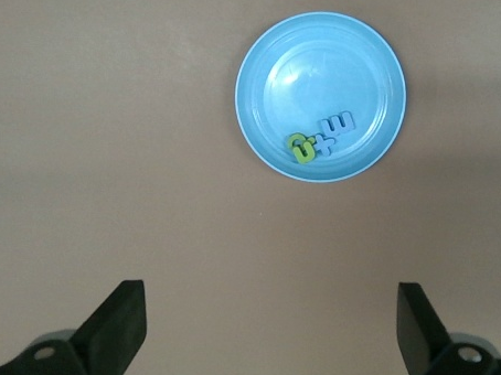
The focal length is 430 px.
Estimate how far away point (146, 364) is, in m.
0.60
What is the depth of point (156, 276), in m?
0.57
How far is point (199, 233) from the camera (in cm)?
56.2
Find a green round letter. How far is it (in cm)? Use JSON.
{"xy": [301, 147], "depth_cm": 52.6}
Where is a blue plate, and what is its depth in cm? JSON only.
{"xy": [273, 62], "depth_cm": 51.4}
